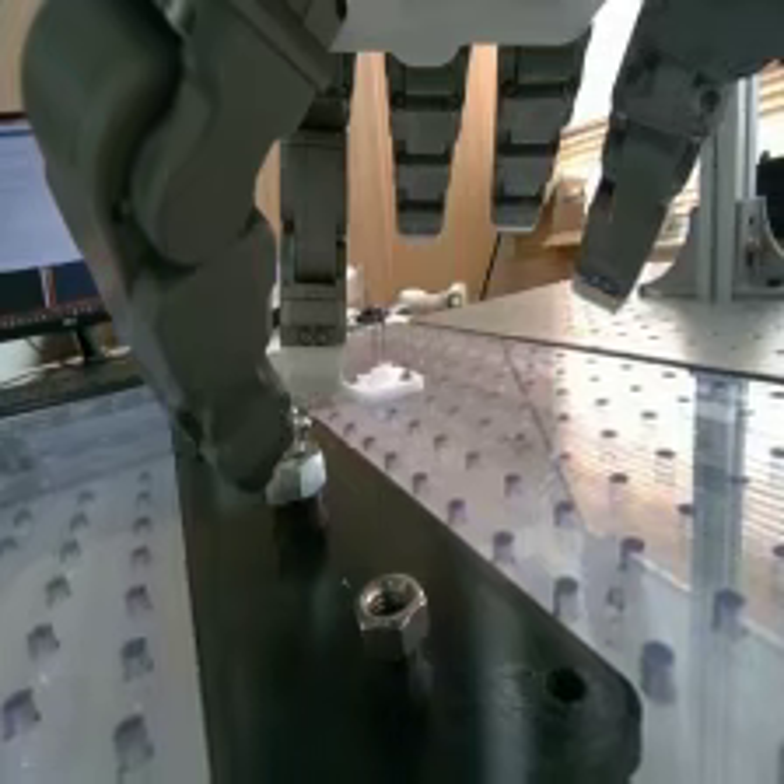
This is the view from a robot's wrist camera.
1. I'm about to grab the larger nut. How wide is it? Answer in m. Leave out the unit.
0.012
